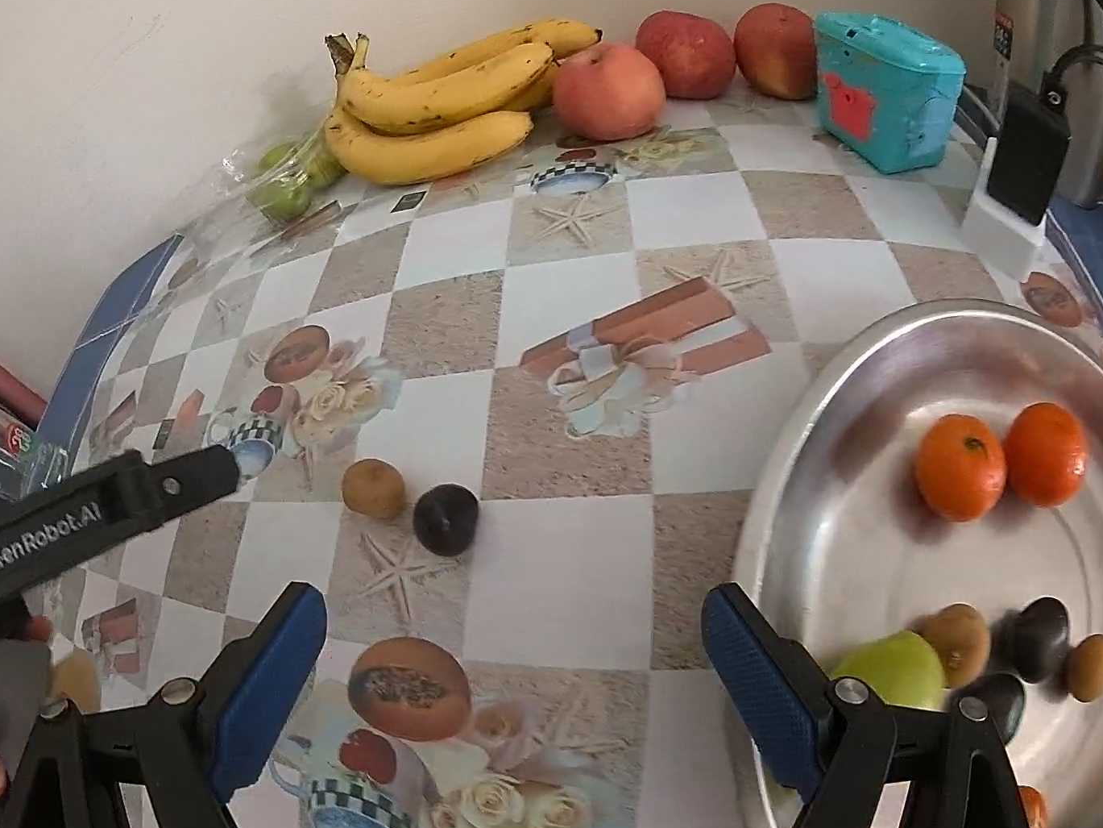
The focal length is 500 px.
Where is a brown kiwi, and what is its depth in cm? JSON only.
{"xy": [374, 488], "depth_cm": 19.1}
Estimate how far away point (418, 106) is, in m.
0.273
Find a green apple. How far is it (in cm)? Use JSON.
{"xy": [892, 670], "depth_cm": 9.6}
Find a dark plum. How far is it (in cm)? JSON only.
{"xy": [445, 519], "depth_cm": 17.4}
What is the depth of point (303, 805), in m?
0.157
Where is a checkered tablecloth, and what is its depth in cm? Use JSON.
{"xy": [578, 535], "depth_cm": 17.7}
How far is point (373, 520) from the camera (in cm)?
20.9
